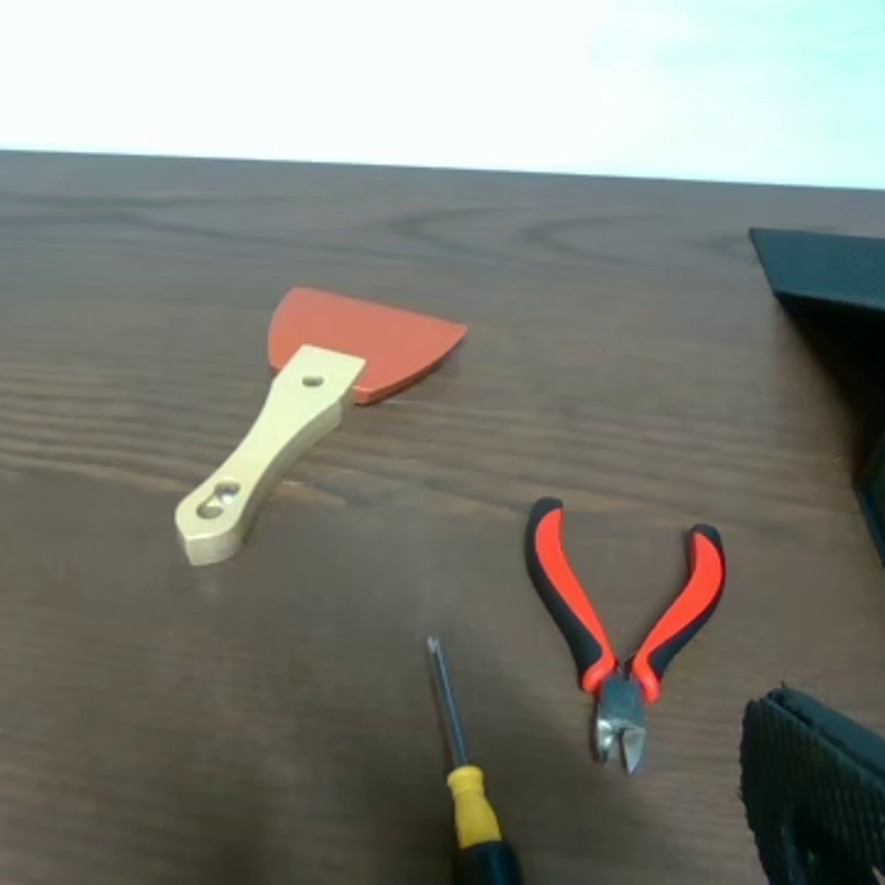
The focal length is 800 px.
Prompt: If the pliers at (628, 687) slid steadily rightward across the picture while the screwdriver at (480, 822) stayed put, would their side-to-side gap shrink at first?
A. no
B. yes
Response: A

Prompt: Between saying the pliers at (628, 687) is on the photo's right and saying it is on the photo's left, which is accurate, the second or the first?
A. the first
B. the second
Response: A

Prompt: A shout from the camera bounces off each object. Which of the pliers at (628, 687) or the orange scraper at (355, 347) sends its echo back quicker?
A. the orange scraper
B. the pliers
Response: B

